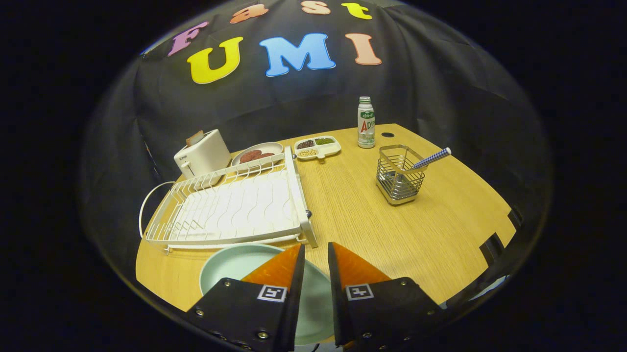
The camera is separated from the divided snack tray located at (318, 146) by 523mm.
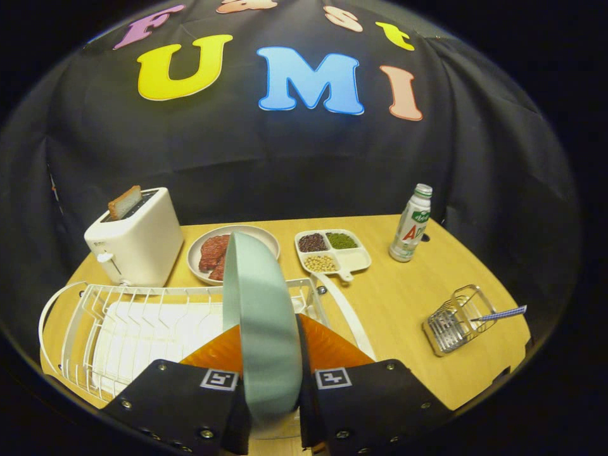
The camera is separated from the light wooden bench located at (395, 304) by 319mm.
